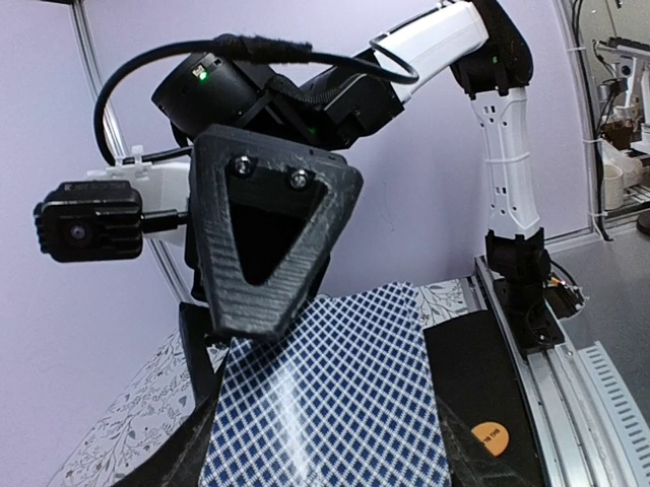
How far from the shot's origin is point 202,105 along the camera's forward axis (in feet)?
0.621

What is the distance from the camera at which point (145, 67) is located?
670mm

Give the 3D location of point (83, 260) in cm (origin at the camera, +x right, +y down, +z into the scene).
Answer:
(-11.3, 1.0, 13.7)

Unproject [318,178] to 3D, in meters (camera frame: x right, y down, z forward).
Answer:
(-0.001, -0.022, 0.121)

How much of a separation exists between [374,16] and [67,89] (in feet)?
2.299

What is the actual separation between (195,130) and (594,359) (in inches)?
19.92

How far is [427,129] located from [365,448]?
633 mm

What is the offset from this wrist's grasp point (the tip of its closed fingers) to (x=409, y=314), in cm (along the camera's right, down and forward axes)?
(2.8, -2.8, 1.3)

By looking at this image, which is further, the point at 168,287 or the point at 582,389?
the point at 168,287

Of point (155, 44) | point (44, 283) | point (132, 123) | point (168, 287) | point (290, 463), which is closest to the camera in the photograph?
point (290, 463)

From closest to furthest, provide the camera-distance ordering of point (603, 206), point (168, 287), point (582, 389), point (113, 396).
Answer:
point (582, 389)
point (603, 206)
point (113, 396)
point (168, 287)

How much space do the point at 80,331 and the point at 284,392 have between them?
69.5 cm

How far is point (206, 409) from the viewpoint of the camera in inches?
3.19

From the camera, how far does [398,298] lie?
11.3 centimetres

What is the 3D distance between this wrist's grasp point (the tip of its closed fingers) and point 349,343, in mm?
23

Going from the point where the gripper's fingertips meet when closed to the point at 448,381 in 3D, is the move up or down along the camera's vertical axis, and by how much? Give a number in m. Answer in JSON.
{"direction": "down", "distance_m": 0.138}

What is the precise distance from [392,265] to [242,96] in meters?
0.596

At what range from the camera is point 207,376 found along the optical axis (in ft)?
0.448

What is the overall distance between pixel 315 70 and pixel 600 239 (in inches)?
26.45

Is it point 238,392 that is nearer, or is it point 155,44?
point 238,392

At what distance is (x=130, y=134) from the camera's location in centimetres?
74.6

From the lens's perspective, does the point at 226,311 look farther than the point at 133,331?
No

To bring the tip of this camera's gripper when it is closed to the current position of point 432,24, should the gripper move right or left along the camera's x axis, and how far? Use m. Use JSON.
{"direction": "right", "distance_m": 0.103}

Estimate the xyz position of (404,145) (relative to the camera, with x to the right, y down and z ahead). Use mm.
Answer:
(159, -180, 637)

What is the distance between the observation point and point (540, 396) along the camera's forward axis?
0.331 m

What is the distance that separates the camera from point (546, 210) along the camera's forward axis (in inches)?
24.26

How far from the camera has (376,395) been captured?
0.082 meters
